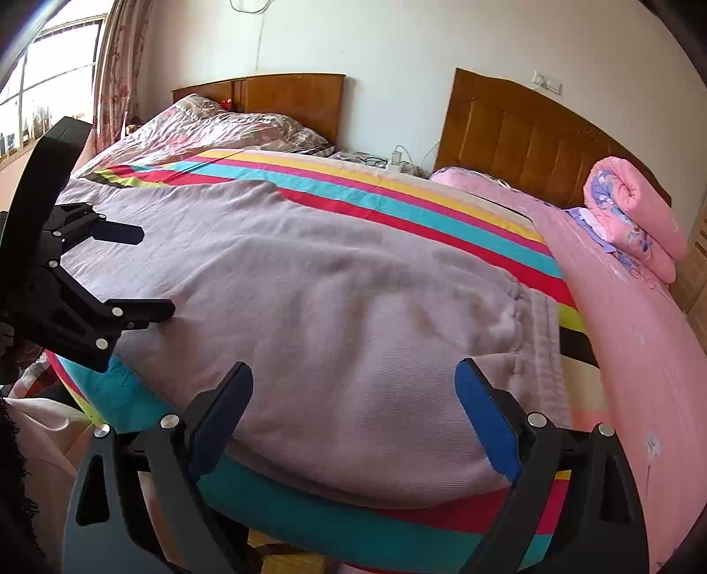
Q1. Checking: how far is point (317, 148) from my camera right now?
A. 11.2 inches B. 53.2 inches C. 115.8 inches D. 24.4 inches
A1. B

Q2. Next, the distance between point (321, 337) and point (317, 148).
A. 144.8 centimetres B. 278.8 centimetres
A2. A

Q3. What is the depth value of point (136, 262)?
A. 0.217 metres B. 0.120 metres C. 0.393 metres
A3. A

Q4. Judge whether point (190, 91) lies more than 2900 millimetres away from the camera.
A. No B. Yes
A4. A

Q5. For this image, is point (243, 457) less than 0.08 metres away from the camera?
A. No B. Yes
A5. A

